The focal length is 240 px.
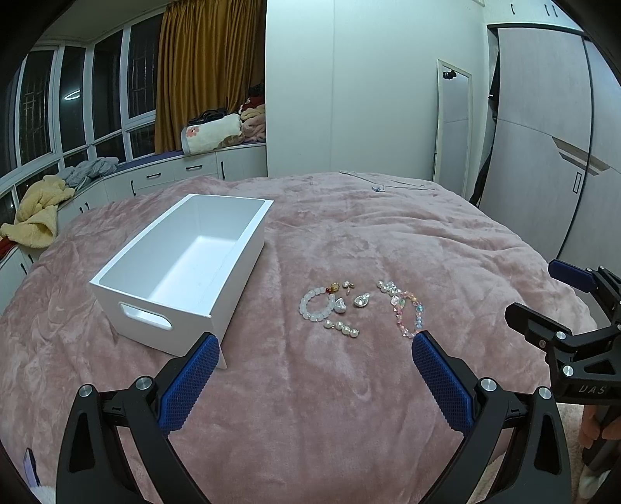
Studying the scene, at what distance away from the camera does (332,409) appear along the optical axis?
23.3cm

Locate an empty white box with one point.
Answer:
(217, 271)

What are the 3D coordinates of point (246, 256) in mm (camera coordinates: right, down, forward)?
(-98, -17, 342)

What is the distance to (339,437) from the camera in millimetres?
207

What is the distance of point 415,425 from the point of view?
0.21 metres

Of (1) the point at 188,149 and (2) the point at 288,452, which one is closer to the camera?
(2) the point at 288,452

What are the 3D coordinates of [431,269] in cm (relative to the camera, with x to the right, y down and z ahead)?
(23.4, 0.4, 43.4)

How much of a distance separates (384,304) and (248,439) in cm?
28.0

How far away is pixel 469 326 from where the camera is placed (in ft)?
1.05

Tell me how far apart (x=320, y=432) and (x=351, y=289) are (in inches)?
9.36

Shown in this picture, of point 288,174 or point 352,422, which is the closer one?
point 352,422

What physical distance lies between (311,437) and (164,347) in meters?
0.21

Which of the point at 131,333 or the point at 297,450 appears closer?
the point at 297,450

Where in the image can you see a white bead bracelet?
(315, 304)

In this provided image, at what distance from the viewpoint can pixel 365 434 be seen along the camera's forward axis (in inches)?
8.24

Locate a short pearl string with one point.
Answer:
(342,328)

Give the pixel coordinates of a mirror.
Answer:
(454, 124)

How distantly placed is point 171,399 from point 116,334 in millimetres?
323

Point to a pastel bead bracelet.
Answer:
[408, 312]

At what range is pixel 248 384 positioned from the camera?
24.7cm

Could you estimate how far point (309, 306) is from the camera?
0.36 meters

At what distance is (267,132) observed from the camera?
1.19 metres

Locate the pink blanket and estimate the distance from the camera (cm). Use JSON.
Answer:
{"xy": [349, 240], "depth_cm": 51.5}
